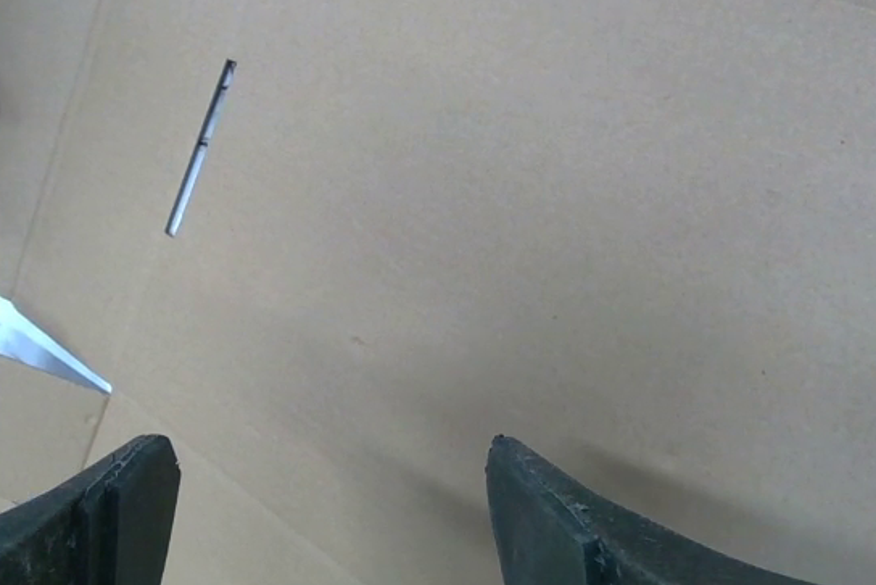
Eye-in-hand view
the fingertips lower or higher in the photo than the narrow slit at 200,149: Lower.
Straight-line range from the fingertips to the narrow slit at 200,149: 13.0 centimeters.
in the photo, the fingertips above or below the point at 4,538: Above.
